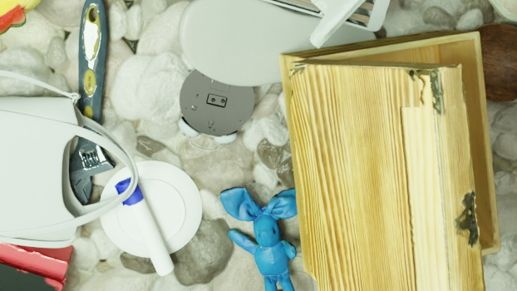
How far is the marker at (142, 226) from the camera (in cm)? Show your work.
Opposite edges: (121, 180), (166, 275)
Real span across the line of sight: about 13.5 cm
Apparent span = sqrt((166 - 121)^2 + (275 - 180)^2) = 105 px
Focal length: about 760 px
Depth = focal length * real span / apparent span = 760 * 13.5 / 105 = 97.7 cm
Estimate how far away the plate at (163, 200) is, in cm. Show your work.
Opposite edges: (100, 217), (202, 217)
Real span across the line of sight: about 13.4 cm
Apparent span = 202 - 100 = 102 px
Depth = focal length * real span / apparent span = 760 * 13.4 / 102 = 99.8 cm
